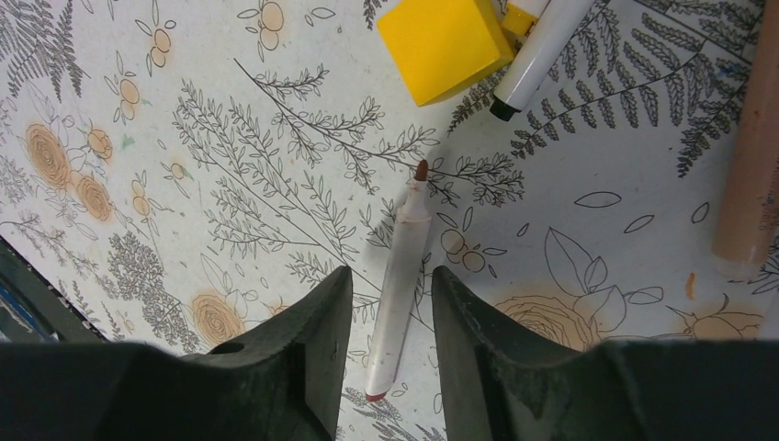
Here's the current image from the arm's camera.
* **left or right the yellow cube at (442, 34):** right
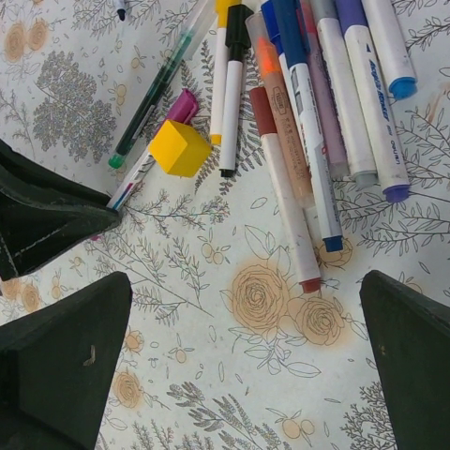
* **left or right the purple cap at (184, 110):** left
